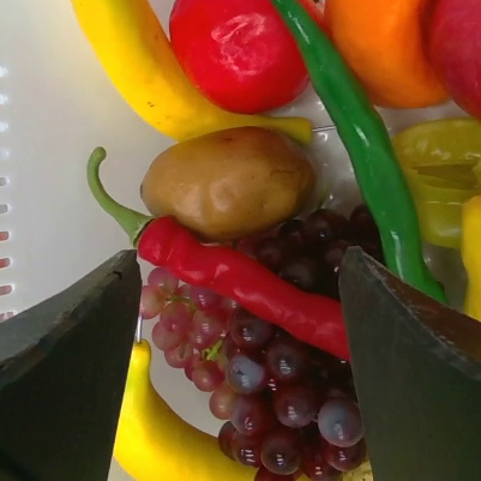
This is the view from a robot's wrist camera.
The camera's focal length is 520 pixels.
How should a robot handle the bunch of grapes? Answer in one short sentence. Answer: Lift the bunch gently by its stem so the grapes aren't crushed or pulled off.
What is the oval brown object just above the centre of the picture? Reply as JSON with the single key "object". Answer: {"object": "potato"}
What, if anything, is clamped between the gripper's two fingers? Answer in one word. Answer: Nothing
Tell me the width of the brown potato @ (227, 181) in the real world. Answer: Around 2.1 inches, I'd say.
